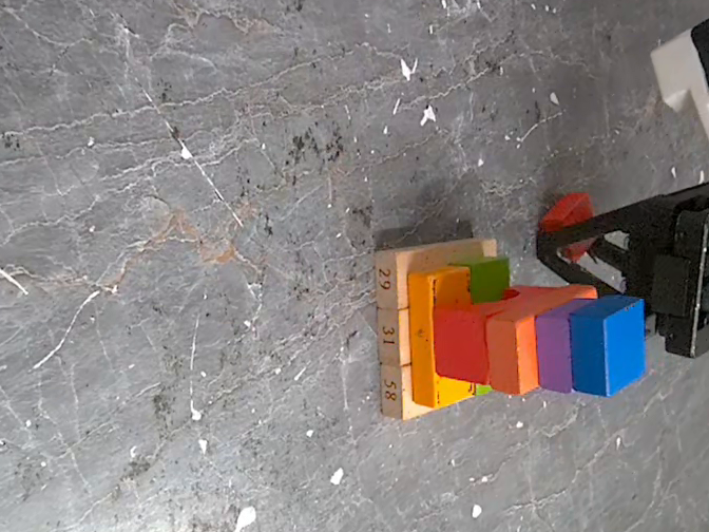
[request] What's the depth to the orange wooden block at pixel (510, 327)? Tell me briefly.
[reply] Its depth is about 11.1 inches.
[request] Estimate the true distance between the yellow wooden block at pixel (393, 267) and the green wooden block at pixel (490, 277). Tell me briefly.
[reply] About 2.0 inches apart.
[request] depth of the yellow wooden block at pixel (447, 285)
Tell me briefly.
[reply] I'd estimate 12.7 inches.
